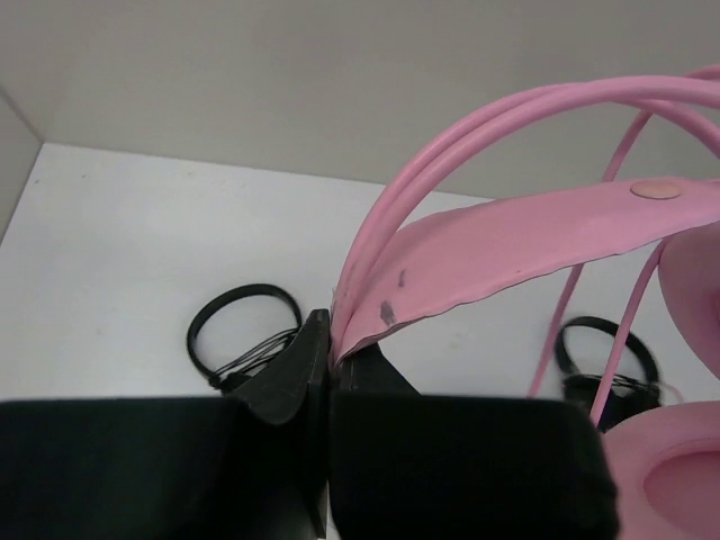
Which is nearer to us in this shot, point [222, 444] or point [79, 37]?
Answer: point [222, 444]
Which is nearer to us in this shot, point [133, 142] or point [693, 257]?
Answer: point [693, 257]
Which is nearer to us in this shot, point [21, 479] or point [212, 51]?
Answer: point [21, 479]
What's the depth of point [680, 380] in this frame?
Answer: 66.8cm
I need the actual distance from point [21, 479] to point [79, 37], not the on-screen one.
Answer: 61.7cm
